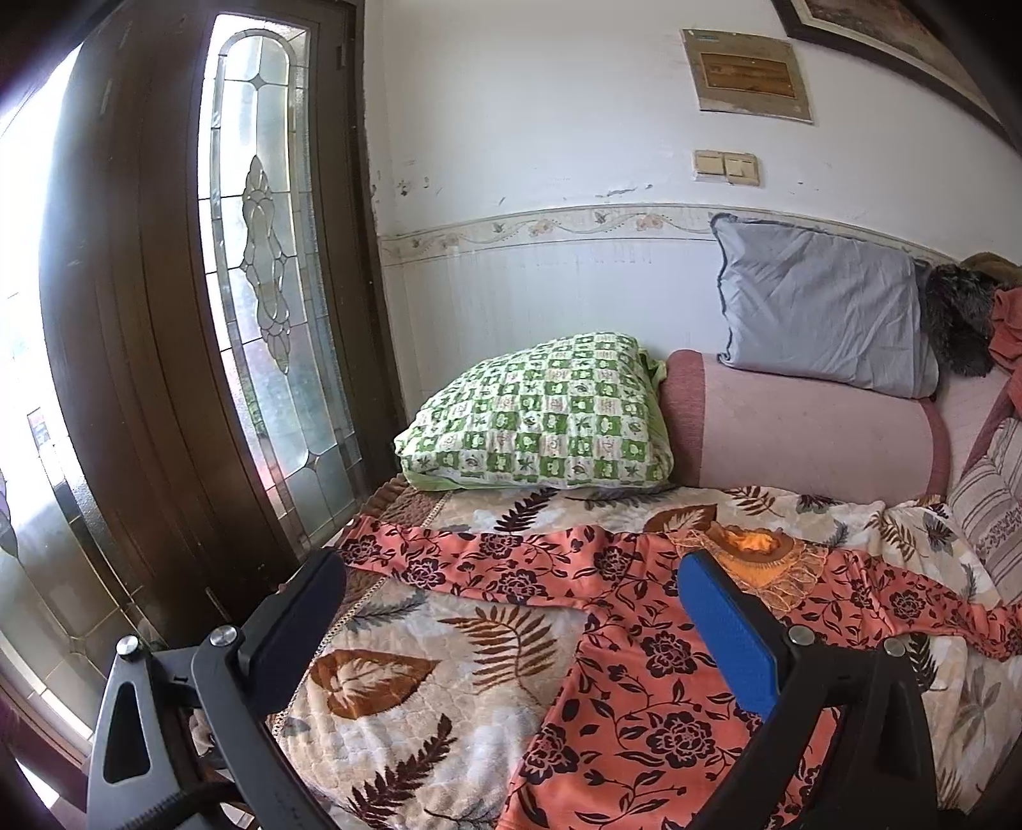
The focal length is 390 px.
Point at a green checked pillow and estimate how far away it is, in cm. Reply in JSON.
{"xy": [543, 415], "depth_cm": 73.4}
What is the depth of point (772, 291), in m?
0.690
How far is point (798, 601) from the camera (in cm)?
44.9
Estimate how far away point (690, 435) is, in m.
0.777
